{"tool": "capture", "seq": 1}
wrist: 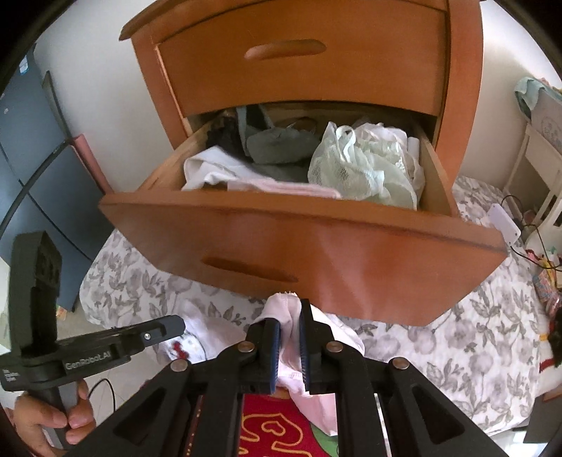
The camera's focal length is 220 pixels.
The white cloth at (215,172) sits 9 in from the camera.
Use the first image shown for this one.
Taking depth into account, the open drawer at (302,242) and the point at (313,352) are 3 in apart.
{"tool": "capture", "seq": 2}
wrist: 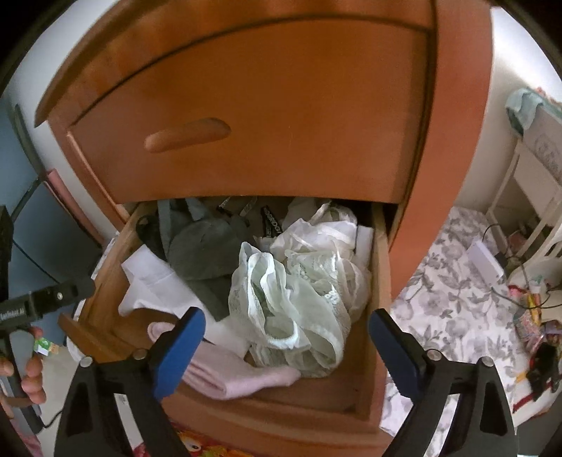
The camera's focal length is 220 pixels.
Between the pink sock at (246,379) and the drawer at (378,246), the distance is 7 in.
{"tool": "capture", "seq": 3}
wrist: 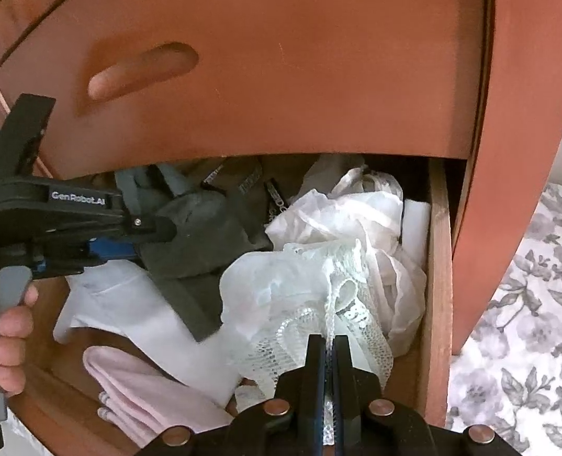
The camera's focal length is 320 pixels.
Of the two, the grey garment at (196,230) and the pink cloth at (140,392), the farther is the grey garment.
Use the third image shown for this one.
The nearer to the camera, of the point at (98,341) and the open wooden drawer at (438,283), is the open wooden drawer at (438,283).
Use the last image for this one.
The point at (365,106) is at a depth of 6 in.
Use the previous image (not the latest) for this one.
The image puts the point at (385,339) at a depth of 4 in.
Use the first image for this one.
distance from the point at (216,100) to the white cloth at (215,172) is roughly 5 in
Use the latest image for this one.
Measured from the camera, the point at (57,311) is 11 in away.
